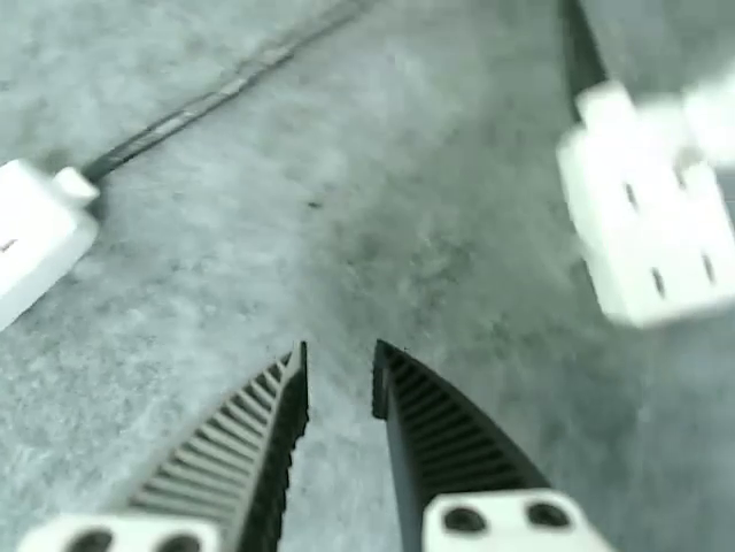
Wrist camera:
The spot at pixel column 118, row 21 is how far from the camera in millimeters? 162
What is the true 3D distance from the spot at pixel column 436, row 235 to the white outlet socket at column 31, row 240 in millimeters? 112
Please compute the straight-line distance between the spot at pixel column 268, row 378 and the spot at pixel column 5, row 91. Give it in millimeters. 137
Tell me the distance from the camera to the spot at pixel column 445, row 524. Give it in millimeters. 74
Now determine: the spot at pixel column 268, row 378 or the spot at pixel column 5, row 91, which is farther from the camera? spot at pixel column 5, row 91
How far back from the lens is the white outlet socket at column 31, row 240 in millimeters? 142
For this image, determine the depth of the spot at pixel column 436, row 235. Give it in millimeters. 150
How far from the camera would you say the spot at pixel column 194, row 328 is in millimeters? 157
